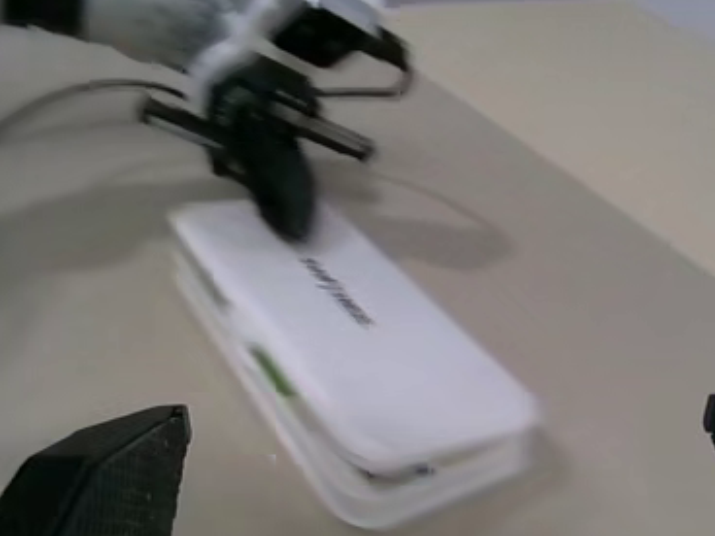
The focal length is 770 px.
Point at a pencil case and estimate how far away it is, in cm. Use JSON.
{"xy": [381, 373], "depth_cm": 30.7}
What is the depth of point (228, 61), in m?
0.384
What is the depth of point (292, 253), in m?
0.371
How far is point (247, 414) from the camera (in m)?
0.320
